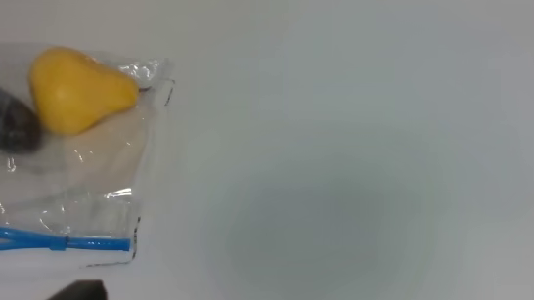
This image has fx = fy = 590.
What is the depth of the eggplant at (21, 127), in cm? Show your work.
Real span ~ 4.5 cm
Opposite edges: (21, 102), (21, 152)
Span in the image = 152 - 102 = 50 px
Distance = focal length * real span / span in the image = 590 * 4.5 / 50 = 53.1 cm
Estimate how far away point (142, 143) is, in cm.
52.2
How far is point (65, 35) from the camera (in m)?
0.631
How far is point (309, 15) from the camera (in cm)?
65.2
